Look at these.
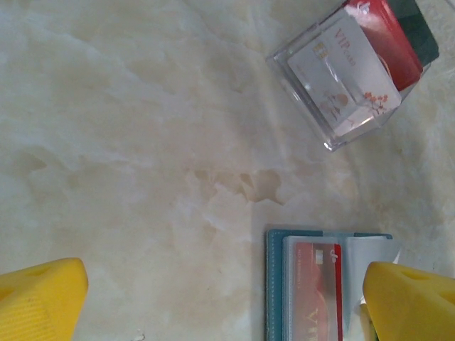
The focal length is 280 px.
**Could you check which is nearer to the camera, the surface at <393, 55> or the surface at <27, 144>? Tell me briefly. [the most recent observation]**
The surface at <27, 144> is closer.

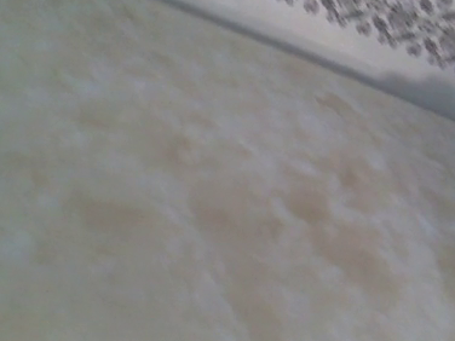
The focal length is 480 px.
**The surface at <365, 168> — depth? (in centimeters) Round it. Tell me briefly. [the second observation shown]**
42 cm.

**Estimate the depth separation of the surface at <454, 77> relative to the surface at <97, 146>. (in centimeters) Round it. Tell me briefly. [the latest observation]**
Roughly 16 cm farther from the camera.

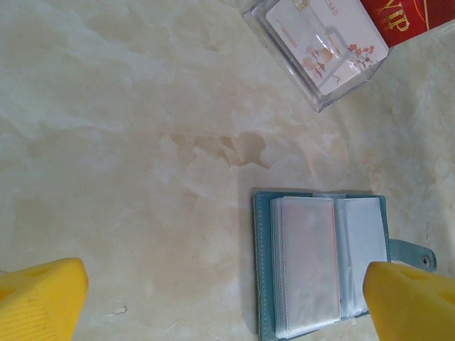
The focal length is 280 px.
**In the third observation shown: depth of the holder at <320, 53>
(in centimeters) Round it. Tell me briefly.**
The depth is 23 cm.

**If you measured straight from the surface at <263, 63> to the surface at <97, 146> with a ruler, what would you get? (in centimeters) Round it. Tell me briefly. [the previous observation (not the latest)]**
They're about 20 cm apart.

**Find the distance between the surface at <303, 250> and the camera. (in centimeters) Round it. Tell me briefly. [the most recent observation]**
20 cm.

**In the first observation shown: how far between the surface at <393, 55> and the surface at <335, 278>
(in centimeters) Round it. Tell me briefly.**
It's about 20 cm.

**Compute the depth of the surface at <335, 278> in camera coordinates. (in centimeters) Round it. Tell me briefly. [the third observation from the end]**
Approximately 22 cm.

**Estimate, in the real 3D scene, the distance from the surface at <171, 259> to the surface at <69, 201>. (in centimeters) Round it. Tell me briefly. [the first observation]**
7 cm

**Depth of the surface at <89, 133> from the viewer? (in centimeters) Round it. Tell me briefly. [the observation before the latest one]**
Around 36 cm.

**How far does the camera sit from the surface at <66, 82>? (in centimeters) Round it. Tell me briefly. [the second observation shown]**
Approximately 39 cm.

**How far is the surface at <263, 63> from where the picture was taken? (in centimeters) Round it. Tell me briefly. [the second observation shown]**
Somewhere near 48 cm.

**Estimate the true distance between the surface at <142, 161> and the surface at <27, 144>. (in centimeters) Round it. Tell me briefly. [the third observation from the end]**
6 cm

